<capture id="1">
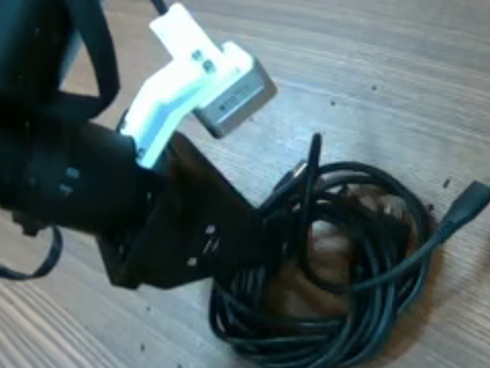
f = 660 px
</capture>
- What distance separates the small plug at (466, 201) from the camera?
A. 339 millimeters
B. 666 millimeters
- A. 339 millimeters
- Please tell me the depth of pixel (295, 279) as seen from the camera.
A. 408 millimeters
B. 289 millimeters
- A. 408 millimeters
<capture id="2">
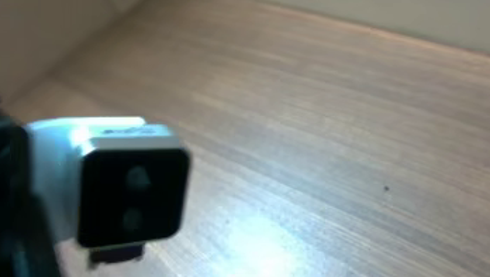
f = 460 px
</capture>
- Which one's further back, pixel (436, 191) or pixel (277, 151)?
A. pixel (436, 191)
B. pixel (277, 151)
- B. pixel (277, 151)
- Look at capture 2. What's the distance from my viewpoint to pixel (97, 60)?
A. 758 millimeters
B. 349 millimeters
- A. 758 millimeters
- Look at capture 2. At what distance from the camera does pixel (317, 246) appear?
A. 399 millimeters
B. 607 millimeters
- A. 399 millimeters
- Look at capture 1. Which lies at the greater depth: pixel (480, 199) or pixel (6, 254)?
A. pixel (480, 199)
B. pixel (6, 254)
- B. pixel (6, 254)
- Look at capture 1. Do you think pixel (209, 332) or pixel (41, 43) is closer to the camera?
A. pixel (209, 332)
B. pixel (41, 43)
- B. pixel (41, 43)
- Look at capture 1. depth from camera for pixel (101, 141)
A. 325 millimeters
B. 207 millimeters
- A. 325 millimeters
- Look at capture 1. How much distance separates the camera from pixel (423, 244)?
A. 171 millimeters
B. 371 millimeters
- B. 371 millimeters
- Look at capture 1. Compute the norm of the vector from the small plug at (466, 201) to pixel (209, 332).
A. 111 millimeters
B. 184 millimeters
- B. 184 millimeters
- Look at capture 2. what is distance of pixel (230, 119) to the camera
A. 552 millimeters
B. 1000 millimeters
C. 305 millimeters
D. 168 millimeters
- A. 552 millimeters
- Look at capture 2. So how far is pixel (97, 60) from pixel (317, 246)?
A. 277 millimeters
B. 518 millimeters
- B. 518 millimeters
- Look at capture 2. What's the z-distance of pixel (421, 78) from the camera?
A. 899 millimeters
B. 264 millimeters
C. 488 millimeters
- C. 488 millimeters
